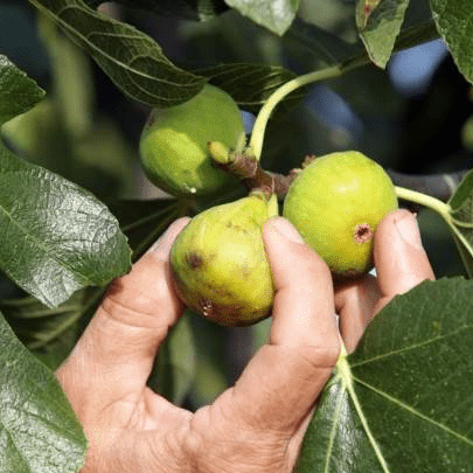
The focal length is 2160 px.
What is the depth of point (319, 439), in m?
0.73
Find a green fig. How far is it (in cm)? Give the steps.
Pixel: (227, 262)
Endpoints: (217, 322), (237, 200)
Size in pixels = √((237 - 217)² + (322 - 200)²) = 124 px
Real size ≈ 4.1 cm
Depth = focal length · real size / size in pixels = 2160 · 4.1 / 124 = 71.4 cm
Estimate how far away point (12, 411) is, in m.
0.71
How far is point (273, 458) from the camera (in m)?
0.73
